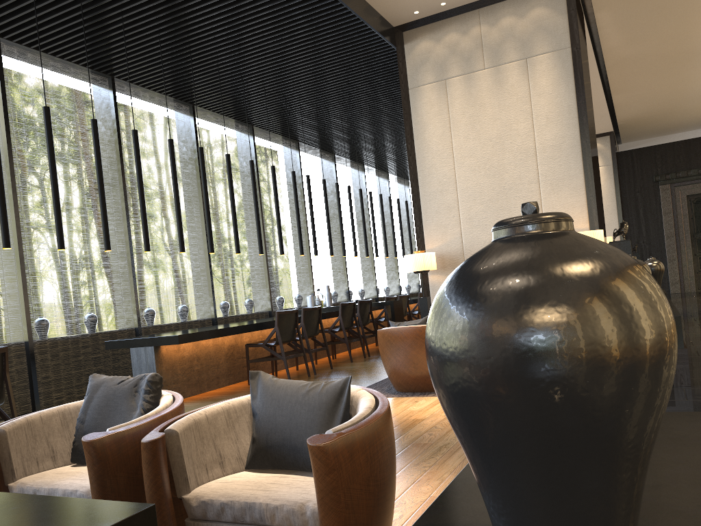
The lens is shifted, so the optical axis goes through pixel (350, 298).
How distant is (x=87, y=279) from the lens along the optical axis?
277 inches

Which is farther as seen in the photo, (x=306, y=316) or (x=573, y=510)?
(x=306, y=316)

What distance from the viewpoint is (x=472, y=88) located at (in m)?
7.20

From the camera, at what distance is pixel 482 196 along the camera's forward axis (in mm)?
7209

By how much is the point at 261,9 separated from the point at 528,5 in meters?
3.01

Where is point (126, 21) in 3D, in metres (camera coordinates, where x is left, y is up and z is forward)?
(2.29, 2.83, 6.19)

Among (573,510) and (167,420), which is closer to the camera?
(573,510)

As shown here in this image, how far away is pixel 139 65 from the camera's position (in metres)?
7.36

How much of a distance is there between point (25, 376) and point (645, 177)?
16.5 m

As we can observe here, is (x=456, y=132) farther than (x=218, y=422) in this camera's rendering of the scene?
Yes

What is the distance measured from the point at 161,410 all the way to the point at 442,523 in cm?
147

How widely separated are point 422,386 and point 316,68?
15.9 ft

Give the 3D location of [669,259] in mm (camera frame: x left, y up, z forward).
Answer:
(-8879, 1086, 16886)

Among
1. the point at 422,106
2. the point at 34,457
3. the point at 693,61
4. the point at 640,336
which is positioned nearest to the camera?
the point at 640,336

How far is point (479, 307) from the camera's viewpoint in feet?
2.29

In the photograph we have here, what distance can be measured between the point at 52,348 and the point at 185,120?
407 cm

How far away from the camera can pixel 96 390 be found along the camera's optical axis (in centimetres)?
250

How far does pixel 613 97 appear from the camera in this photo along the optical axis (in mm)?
12496

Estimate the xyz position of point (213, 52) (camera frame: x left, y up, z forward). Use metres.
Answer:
(1.63, 2.94, 7.24)

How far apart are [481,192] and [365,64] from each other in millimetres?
2440

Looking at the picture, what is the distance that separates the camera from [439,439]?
3.64 meters

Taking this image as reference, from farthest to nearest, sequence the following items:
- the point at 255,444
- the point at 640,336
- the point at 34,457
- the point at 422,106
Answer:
the point at 422,106 → the point at 34,457 → the point at 255,444 → the point at 640,336

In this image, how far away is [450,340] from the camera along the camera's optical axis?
0.73 metres
